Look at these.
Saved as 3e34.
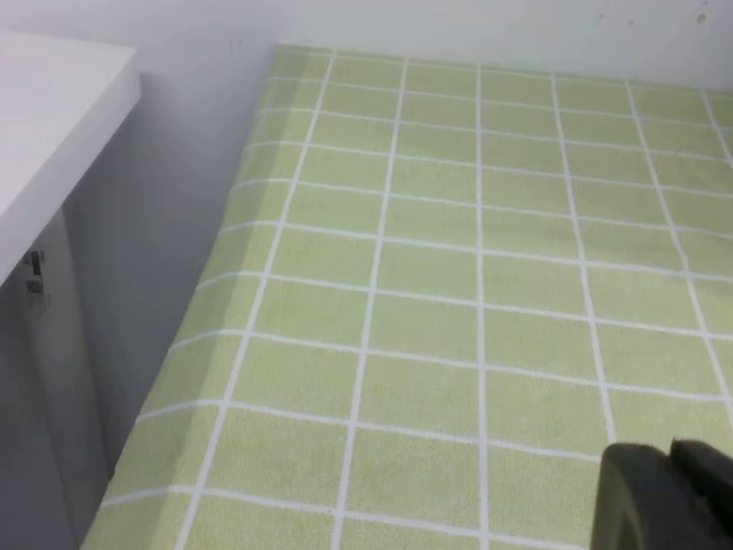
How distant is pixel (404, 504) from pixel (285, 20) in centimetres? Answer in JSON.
{"value_cm": 40.2}
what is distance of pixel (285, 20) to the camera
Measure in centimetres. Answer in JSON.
{"value_cm": 59.2}
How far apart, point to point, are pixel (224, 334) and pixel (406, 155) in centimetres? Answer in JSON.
{"value_cm": 18.6}
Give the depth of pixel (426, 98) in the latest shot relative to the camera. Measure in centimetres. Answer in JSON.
{"value_cm": 55.3}
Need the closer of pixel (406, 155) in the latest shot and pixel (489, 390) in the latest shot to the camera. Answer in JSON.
{"value": "pixel (489, 390) in the latest shot"}
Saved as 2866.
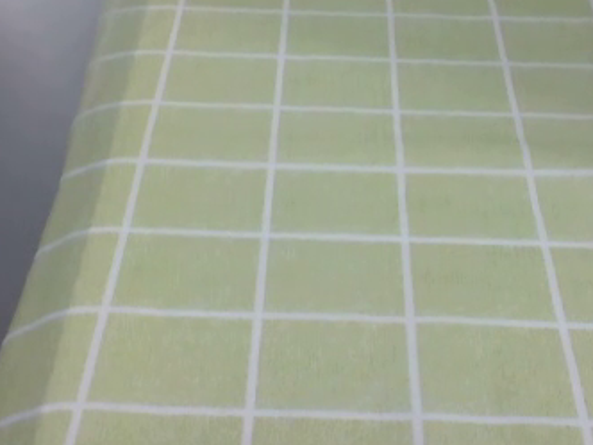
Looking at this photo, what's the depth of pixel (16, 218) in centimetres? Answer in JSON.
{"value_cm": 72.5}
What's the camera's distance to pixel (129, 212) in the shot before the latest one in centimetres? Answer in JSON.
{"value_cm": 69.9}
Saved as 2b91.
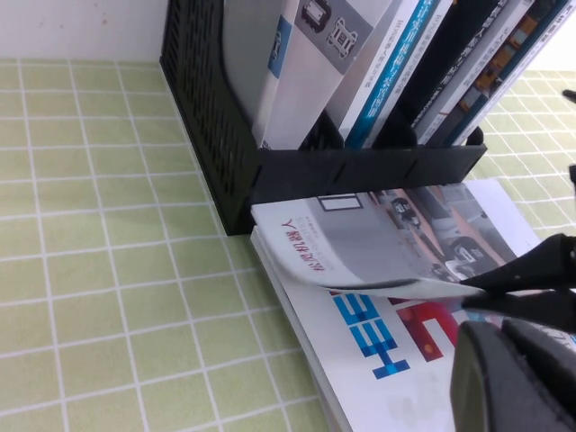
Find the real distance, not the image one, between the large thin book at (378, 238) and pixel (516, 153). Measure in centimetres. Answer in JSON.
{"value_cm": 33.4}
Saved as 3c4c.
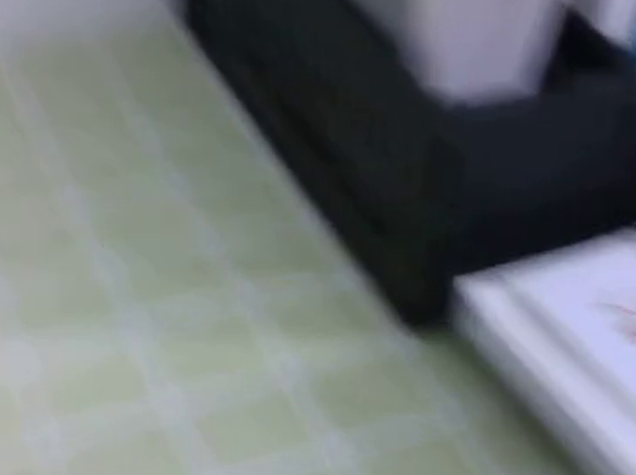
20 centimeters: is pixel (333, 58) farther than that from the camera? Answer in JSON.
{"value": true}
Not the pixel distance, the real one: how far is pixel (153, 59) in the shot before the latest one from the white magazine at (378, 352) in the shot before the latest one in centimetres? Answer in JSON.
{"value_cm": 43.9}
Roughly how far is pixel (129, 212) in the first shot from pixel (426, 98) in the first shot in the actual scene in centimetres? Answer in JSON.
{"value_cm": 28.4}
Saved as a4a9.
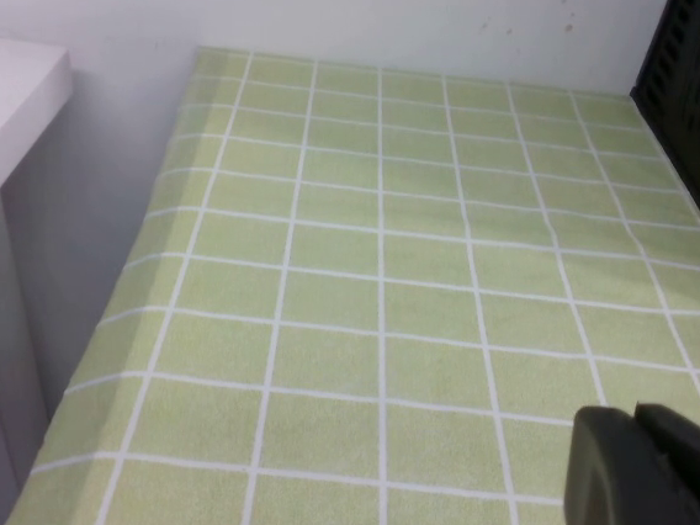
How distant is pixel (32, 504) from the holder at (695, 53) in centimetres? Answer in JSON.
{"value_cm": 48.2}
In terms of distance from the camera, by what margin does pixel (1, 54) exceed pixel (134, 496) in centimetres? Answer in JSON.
{"value_cm": 29.3}
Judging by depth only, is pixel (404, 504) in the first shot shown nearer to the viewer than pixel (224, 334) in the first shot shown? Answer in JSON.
{"value": true}
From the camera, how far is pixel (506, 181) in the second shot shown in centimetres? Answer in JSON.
{"value_cm": 40.9}
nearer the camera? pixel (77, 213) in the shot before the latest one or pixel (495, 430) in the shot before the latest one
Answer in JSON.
{"value": "pixel (495, 430) in the shot before the latest one"}
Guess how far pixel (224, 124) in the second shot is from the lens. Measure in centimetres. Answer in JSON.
{"value_cm": 44.0}
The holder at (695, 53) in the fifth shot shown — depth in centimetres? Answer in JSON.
{"value_cm": 51.3}
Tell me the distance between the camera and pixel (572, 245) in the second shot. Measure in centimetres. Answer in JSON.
{"value_cm": 37.8}
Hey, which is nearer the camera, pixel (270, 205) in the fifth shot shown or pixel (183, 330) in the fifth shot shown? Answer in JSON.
{"value": "pixel (183, 330) in the fifth shot shown"}
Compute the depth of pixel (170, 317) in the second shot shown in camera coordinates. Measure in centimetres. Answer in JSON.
{"value_cm": 34.8}
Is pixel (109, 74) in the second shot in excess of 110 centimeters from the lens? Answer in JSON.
{"value": false}
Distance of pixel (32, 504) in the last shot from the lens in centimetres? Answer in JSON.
{"value_cm": 26.4}
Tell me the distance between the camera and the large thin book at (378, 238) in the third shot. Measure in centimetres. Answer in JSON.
{"value_cm": 49.6}
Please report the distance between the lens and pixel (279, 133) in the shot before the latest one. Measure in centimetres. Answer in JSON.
{"value_cm": 50.7}
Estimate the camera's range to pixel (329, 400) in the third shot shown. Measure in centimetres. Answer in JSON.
{"value_cm": 39.5}
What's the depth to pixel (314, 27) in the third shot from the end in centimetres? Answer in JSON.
{"value_cm": 37.1}
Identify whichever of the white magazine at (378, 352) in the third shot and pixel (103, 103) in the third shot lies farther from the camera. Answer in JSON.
{"value": "pixel (103, 103) in the third shot"}
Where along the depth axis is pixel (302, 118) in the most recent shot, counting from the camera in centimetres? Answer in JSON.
{"value_cm": 51.4}
